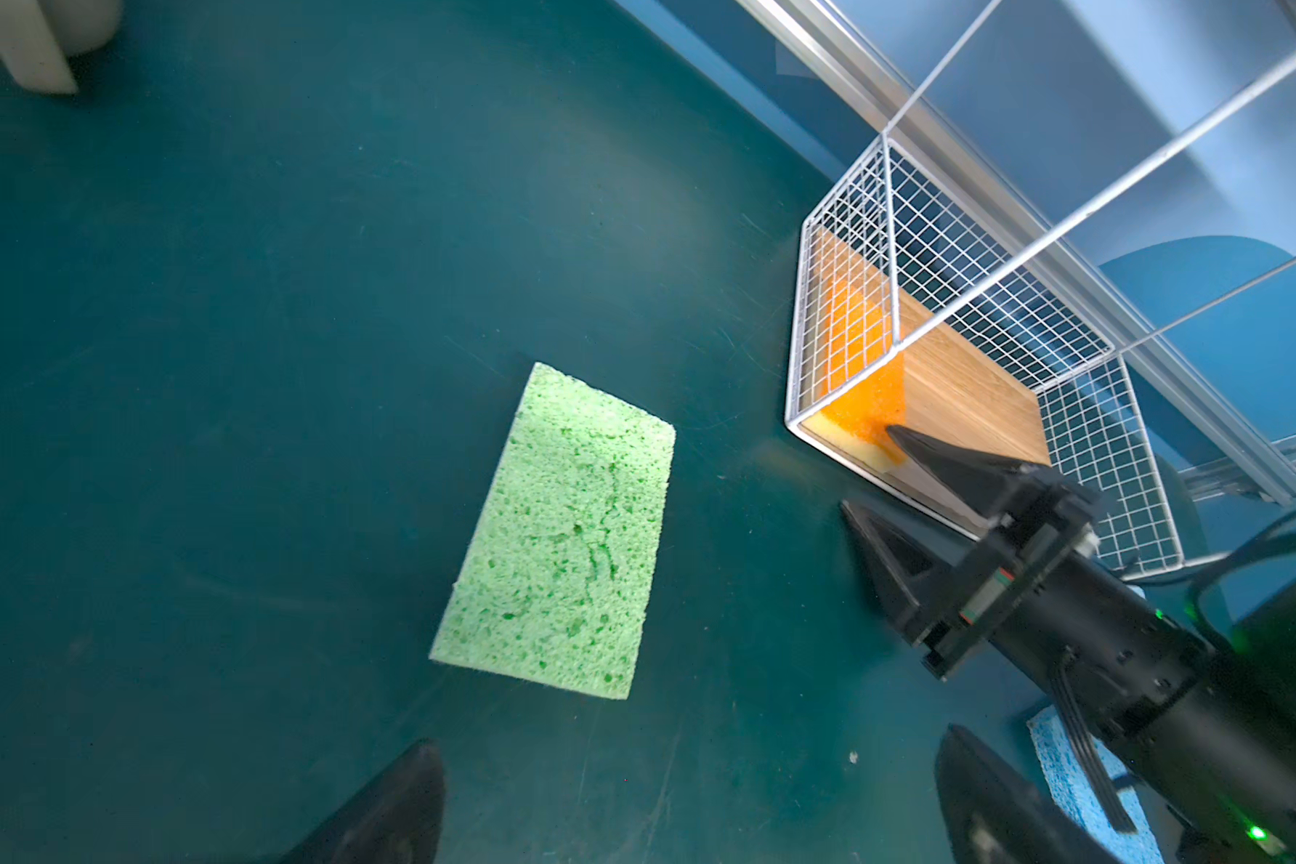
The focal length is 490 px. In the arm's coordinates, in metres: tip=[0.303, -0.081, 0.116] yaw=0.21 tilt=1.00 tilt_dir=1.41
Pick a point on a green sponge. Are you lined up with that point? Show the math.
Green sponge: pixel (549, 599)
Spot straight below the gripper: (537, 737)
Error right in the picture ~ -0.007 m, ignoring height (the point only appears right of the landing spot because of the viewpoint)
Error up in the picture ~ 0.041 m
Picture right, in the arm's axes = (cos(yaw), sin(yaw)) = (cos(0.21), sin(0.21)) = (0.978, 0.208)
Picture up, in the arm's axes = (-sin(yaw), cos(yaw)) = (-0.208, 0.978)
Move = error right * picture right + error up * picture up = -0.007 * (0.978, 0.208) + 0.041 * (-0.208, 0.978) = (-0.015, 0.039) m
New position = tip + move = (0.303, -0.081) + (-0.015, 0.039) = (0.288, -0.042) m
Length of the move = sqrt((-0.015)**2 + 0.039**2) = 0.042 m
Lined up (within 0.02 m)? 0.042 >= 0.02, so no
